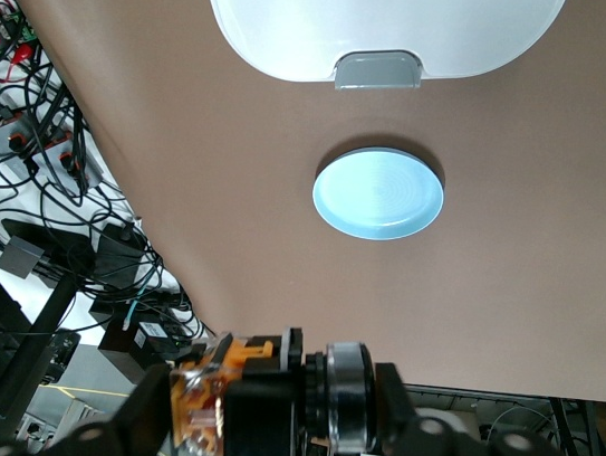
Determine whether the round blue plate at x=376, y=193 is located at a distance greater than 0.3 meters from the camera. Yes
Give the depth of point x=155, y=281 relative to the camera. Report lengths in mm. 980 millimeters
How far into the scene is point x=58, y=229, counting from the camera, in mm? 884 millimeters
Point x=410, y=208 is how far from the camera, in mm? 663 millimeters
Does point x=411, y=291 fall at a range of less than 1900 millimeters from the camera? Yes
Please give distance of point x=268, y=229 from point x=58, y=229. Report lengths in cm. 45.9 centimeters
